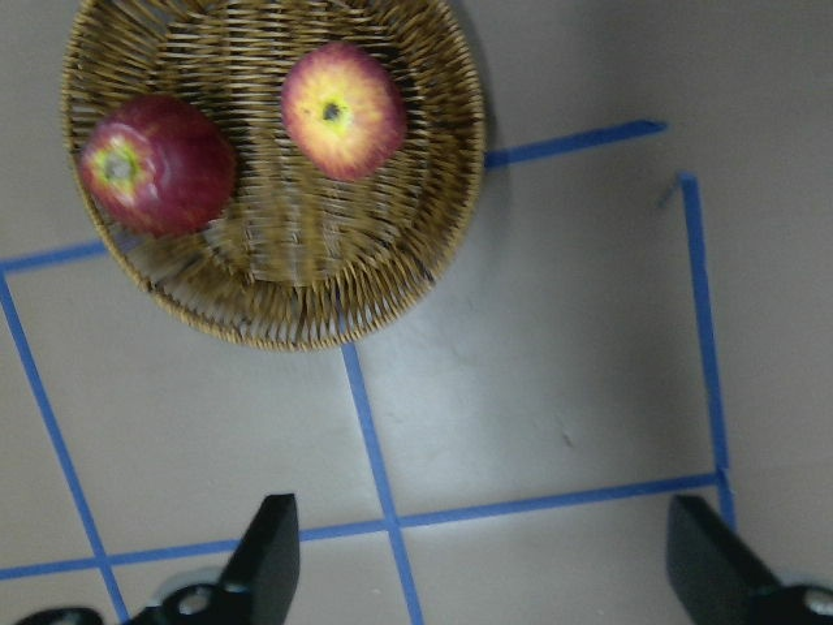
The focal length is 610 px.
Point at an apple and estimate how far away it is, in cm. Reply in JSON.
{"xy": [342, 107], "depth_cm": 32.5}
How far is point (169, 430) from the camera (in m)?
0.45
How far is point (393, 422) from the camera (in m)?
0.44
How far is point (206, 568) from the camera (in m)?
0.49
